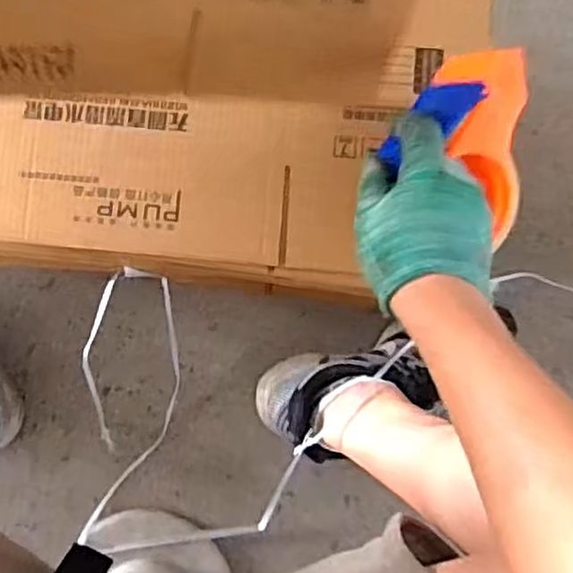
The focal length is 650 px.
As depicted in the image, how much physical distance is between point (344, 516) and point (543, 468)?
47.5 cm

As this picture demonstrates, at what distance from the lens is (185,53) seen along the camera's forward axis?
499 mm

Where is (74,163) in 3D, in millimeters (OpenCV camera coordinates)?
(-192, -111, 557)

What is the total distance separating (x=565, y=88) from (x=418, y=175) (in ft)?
1.49

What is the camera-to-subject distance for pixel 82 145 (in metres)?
0.56

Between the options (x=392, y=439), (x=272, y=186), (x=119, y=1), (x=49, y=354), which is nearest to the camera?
(x=119, y=1)

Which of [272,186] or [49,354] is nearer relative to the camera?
[272,186]

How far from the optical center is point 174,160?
568 mm

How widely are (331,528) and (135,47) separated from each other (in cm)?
58.2

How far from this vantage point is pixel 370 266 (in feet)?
1.51

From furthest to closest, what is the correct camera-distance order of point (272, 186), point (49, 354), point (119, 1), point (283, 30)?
point (49, 354) > point (272, 186) > point (283, 30) > point (119, 1)

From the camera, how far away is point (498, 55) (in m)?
0.51

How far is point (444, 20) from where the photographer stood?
0.60 meters

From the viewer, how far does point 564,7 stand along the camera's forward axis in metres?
0.80

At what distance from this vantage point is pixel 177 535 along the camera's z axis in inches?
30.91

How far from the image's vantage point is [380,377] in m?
0.69

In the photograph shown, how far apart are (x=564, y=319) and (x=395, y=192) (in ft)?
1.49

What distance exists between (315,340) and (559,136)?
1.237 ft

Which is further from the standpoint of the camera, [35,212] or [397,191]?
[35,212]

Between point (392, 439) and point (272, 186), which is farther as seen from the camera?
point (392, 439)

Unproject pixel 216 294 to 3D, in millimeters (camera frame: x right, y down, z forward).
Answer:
(-87, 6, 776)

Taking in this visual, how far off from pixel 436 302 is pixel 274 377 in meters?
0.38

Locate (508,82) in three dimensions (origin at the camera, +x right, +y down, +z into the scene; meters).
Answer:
(0.157, -0.153, 0.507)
